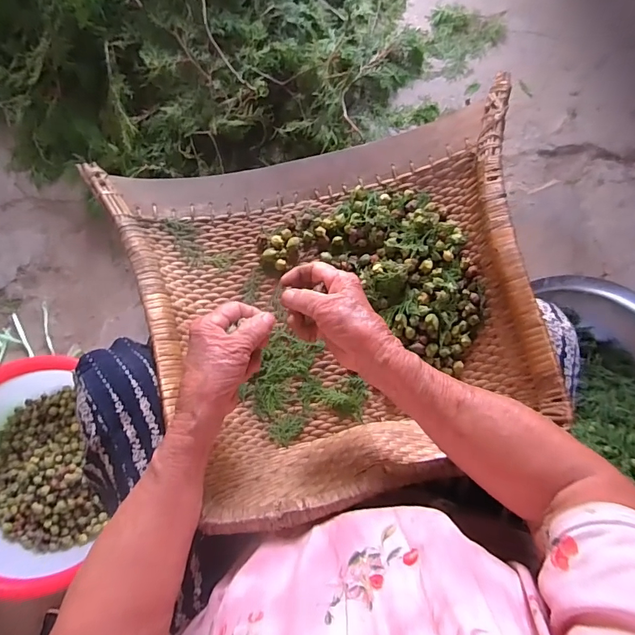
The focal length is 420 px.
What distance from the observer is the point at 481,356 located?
19.77 inches

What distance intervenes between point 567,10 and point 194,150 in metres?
0.967

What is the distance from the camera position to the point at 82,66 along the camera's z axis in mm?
828

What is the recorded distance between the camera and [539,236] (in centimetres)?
91.7

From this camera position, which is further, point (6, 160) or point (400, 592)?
point (6, 160)

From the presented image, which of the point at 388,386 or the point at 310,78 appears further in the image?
the point at 310,78

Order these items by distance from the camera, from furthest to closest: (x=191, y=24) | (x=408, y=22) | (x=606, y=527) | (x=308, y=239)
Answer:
1. (x=408, y=22)
2. (x=191, y=24)
3. (x=308, y=239)
4. (x=606, y=527)

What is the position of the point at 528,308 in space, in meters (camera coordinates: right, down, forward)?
(0.215, -0.010, 0.429)

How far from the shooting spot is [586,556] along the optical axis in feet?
0.915

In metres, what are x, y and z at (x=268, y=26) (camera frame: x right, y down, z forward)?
(-0.100, -0.598, 0.845)

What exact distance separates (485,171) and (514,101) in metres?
0.682

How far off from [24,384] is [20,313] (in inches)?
6.29

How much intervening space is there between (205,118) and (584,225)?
32.95 inches

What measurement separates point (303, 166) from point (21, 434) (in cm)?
70.6

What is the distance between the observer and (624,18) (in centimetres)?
98.0

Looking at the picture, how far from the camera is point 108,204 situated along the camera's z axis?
0.490 meters

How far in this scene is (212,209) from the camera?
55.4 cm

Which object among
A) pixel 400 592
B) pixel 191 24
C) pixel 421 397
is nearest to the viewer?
pixel 400 592

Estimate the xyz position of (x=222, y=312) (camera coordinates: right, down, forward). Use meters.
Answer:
(-0.090, -0.005, 0.404)

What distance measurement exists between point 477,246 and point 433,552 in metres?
0.337

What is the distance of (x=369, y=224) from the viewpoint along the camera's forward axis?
546mm

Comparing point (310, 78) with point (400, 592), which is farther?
point (310, 78)

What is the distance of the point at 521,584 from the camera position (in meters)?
0.323
